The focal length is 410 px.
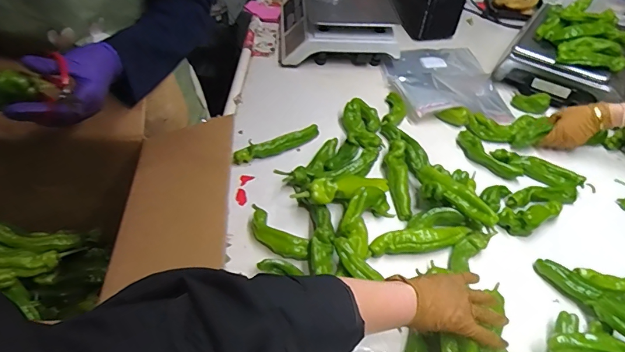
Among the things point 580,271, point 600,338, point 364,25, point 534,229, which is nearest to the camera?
point 600,338

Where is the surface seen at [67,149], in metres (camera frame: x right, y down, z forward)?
(-0.375, -0.041, 0.633)

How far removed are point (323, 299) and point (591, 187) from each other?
73.6 cm

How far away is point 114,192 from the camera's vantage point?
0.718 m

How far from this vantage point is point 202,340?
0.268 m

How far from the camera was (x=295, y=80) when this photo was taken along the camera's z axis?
42.20 inches

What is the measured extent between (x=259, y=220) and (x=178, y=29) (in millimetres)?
344

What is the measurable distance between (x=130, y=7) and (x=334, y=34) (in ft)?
1.716

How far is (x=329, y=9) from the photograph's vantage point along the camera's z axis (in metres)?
1.098

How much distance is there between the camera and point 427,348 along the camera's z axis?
0.581 m

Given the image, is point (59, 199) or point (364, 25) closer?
point (59, 199)

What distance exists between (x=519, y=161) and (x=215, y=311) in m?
0.771

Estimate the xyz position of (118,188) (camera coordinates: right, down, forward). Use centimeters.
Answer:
(-33.6, 2.2, 71.2)

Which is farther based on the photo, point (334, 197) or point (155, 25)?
point (334, 197)

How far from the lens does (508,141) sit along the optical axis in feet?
3.021

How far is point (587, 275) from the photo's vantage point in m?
0.680

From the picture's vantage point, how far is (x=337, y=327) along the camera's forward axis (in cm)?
36.6

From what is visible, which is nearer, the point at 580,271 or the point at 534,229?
the point at 580,271

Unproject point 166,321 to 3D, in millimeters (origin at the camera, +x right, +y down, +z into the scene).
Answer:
(-94, 94, 265)

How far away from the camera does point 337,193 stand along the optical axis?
0.758 m

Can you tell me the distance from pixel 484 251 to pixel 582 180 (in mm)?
278

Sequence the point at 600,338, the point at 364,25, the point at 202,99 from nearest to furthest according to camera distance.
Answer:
the point at 600,338 → the point at 202,99 → the point at 364,25

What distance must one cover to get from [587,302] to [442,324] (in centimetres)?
30.4
